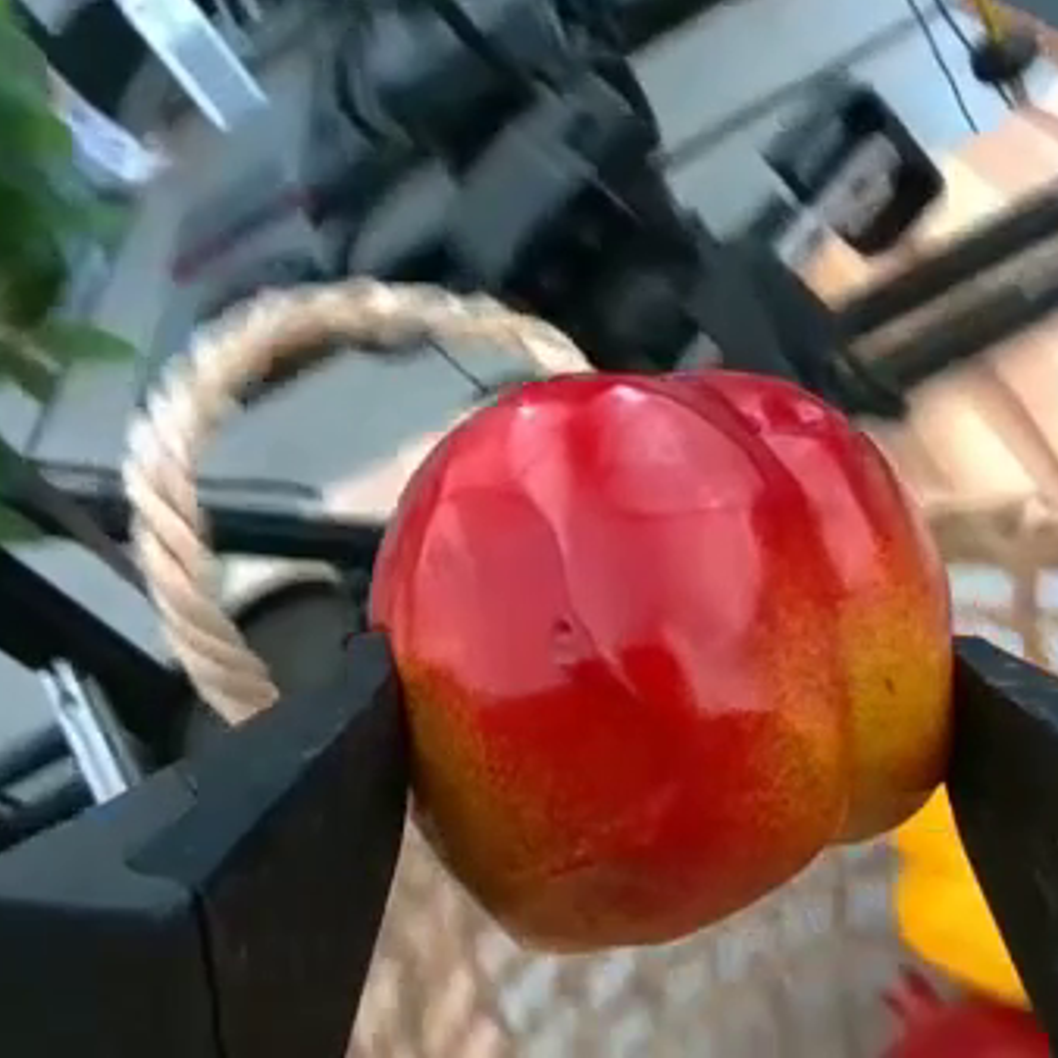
- Which is closer: the red pepper seen at <665, 615>, the yellow pepper seen at <950, 931>?
- the red pepper
- For a two-finger grasp, how wide is the red pepper seen at <665, 615>? (Unit: centimeters)
- 5.2 cm
